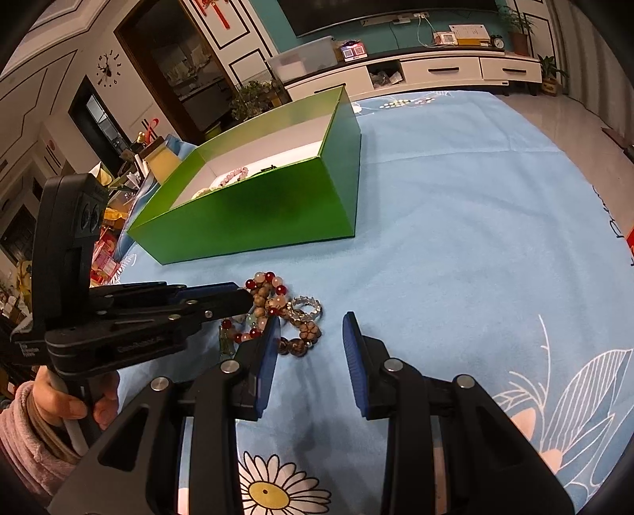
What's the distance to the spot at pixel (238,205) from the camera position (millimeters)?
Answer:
179
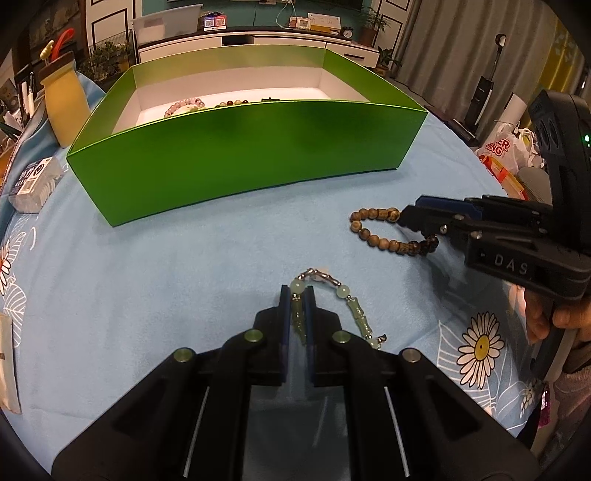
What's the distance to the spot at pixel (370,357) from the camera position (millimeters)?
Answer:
66
